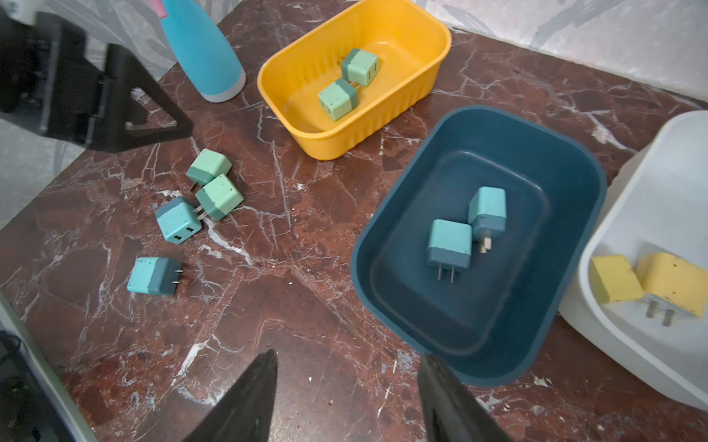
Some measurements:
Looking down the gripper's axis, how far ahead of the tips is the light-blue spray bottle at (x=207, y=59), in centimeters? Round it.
The light-blue spray bottle at (x=207, y=59): 36 cm.

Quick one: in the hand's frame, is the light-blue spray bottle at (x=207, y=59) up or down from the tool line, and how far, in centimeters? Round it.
It's 13 cm up.

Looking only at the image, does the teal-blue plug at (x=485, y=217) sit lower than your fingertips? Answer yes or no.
No.

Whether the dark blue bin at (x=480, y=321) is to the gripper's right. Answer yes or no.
Yes.

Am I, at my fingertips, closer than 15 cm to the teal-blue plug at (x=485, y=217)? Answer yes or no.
No.

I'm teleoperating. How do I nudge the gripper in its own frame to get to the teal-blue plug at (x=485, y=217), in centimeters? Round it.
Move the gripper 14 cm right, 2 cm down and 17 cm forward.

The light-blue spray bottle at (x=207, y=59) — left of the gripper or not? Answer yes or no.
Yes.

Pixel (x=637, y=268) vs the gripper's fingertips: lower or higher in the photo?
Pixel (x=637, y=268) is higher in the photo.

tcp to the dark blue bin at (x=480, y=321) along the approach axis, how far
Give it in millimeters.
It's 126 mm.

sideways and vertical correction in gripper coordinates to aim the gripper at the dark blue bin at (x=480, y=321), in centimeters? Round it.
To line the gripper up with the dark blue bin at (x=480, y=321) in its own frame, it should move 14 cm right and 11 cm down.

